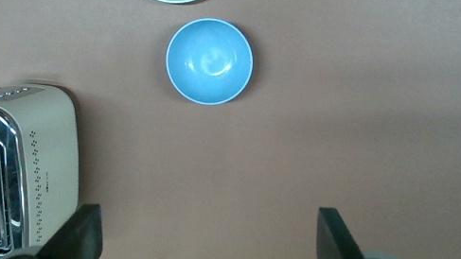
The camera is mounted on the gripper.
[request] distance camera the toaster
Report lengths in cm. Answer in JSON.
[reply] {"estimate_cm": 47}
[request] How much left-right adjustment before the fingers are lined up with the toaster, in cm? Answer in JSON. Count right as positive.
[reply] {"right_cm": -28}
